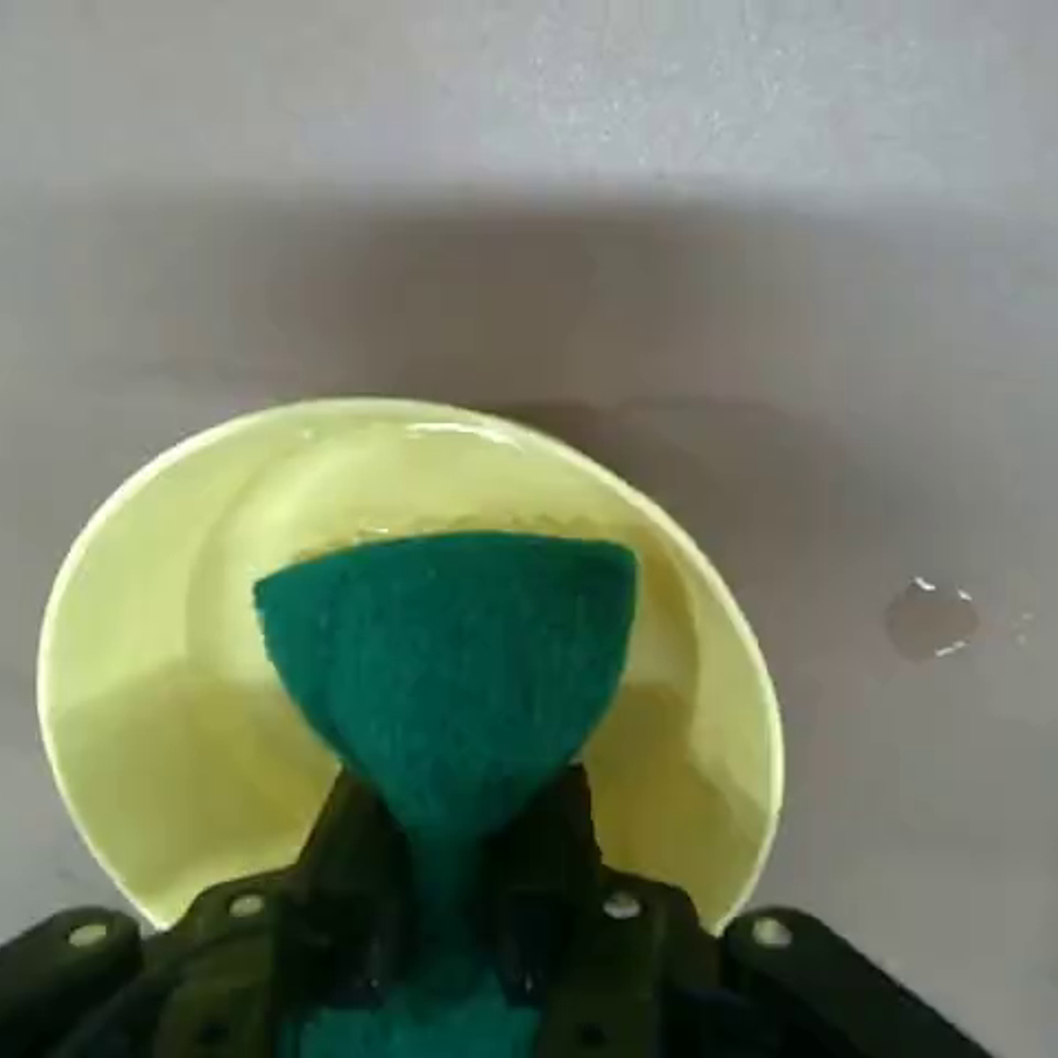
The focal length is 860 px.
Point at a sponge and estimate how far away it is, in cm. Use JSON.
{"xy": [444, 664], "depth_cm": 12.9}
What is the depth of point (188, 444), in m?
0.121
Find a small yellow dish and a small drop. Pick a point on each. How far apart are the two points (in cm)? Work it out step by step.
Small yellow dish: pixel (137, 730), depth ≈ 15.4 cm
Small drop: pixel (933, 618), depth ≈ 16.4 cm
Gap across the image ≈ 15.1 cm
Depth gap = 16.4 − 15.4 = 1.0 cm
Distance = √(gap across the image² + depth gap²) = √(15.1² + 1.0²) = 15.1 cm
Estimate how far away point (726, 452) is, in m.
0.157
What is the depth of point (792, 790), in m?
0.181
